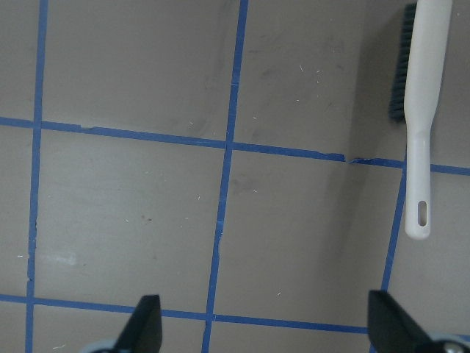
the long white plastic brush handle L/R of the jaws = Right
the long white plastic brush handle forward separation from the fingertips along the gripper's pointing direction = 0.234 metres
